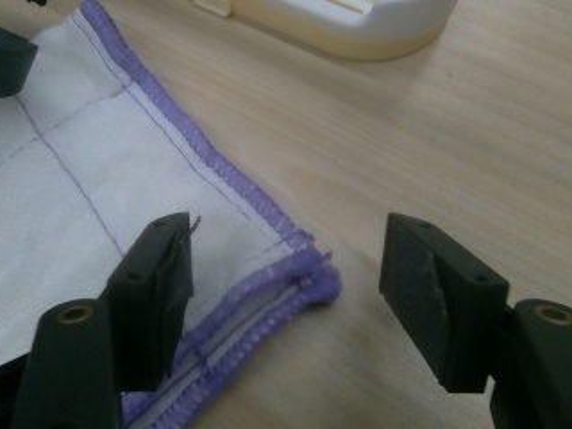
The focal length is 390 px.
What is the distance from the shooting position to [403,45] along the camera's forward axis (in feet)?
0.469

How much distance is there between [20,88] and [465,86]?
16.2 centimetres

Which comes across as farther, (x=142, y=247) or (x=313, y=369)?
(x=313, y=369)

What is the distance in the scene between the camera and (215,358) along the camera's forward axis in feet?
0.358

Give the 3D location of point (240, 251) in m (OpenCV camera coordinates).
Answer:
(-0.012, 0.009, 0.099)

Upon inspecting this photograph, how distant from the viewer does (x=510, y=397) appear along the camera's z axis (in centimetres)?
6.7

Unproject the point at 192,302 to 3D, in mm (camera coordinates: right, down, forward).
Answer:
(-24, 22, 96)

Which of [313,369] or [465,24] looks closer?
[313,369]

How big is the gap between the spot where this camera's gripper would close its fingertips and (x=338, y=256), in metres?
0.021

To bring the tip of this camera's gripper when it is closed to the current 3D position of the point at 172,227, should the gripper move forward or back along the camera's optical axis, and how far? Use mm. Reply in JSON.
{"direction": "back", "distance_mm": 28}

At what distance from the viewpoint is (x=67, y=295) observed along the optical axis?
0.096 meters

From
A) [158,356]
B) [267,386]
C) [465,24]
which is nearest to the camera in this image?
[158,356]

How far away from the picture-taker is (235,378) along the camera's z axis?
110 mm

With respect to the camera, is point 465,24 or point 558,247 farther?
point 465,24

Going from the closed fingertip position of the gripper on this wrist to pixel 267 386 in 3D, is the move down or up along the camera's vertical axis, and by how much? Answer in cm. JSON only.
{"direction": "down", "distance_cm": 4.2}

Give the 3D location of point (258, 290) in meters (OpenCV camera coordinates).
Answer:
(-0.008, 0.022, 0.112)

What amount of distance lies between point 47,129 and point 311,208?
0.101 m

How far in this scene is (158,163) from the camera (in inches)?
5.14

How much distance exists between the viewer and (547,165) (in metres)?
0.134

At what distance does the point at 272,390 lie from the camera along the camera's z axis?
0.358 feet

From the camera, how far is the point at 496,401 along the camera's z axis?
7.1cm

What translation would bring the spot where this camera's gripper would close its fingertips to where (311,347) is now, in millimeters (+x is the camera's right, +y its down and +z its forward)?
(9, 32, 0)

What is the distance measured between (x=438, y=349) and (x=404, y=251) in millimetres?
21

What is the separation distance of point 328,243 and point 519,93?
3.47 inches

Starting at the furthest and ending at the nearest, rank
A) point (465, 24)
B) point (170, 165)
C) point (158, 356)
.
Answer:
point (465, 24)
point (170, 165)
point (158, 356)

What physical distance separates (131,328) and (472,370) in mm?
61

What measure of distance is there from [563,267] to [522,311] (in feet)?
0.230
